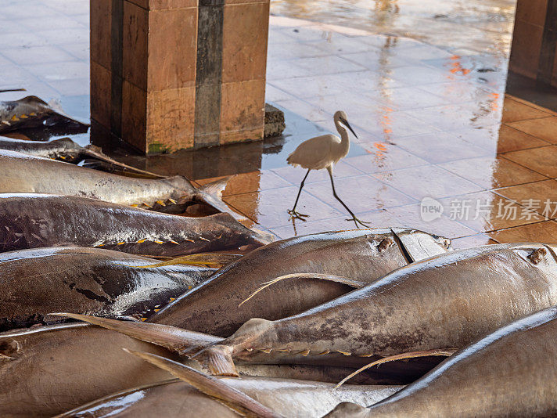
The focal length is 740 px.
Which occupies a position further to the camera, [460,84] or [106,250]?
[460,84]

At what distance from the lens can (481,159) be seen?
6.31 metres

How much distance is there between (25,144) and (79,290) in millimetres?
1926

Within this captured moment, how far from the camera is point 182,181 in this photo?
3697mm

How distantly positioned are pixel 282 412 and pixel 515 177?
4.86 meters

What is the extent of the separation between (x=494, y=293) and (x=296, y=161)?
113 inches

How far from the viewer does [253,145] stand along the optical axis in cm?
635

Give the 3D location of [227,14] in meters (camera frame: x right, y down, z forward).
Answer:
(-0.41, -1.55, 5.91)

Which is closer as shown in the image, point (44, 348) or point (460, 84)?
point (44, 348)

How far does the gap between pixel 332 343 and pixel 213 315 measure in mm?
328

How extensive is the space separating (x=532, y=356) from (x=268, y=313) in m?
0.70

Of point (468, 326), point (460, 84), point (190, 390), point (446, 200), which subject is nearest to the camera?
point (190, 390)

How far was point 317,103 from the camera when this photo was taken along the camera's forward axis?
7534 millimetres

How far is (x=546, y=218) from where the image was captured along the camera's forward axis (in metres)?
5.26

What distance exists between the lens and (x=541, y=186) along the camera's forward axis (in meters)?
5.79

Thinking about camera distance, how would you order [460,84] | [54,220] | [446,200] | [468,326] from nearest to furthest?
[468,326] → [54,220] → [446,200] → [460,84]

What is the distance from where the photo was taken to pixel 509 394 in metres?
1.71

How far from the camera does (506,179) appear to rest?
5.91 meters

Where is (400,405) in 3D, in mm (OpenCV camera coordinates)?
(265, 427, 1613)

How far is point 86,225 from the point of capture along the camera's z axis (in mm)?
2703

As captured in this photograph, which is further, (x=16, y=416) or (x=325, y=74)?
(x=325, y=74)

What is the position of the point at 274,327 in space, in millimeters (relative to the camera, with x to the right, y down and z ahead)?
(-11, 295, 1841)

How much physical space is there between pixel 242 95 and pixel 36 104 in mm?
1670
